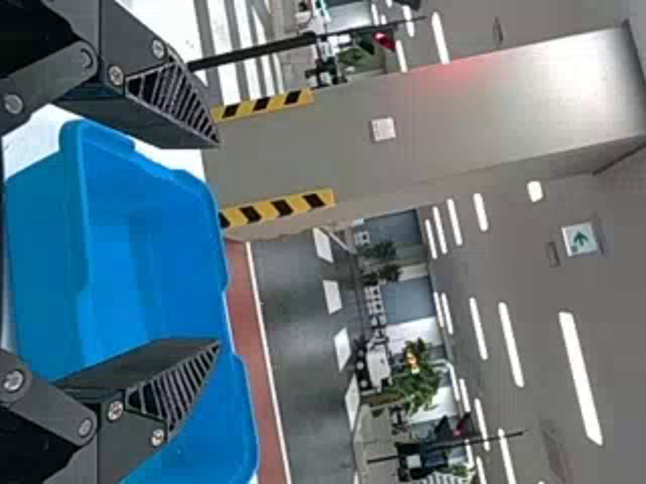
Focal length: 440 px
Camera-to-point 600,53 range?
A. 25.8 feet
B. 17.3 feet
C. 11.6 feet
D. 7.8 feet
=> D
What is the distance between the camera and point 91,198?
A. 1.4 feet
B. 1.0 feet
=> A
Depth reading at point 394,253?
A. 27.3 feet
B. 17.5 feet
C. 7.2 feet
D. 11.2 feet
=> A
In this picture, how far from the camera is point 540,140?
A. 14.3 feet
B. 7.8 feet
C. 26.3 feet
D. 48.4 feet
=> B
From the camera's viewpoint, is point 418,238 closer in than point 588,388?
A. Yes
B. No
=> B
